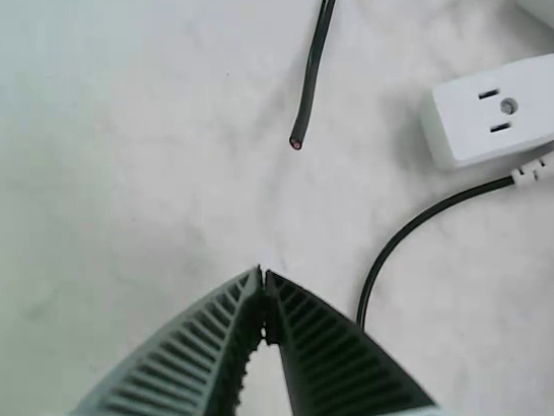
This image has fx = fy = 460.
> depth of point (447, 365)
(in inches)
~6.5 in
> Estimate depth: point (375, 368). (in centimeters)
~9.0 cm
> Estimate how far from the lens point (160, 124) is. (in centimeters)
~19.2 cm
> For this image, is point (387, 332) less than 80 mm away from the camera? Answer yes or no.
No
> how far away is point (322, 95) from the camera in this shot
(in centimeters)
~18.1 cm
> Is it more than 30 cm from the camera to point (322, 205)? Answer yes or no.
No
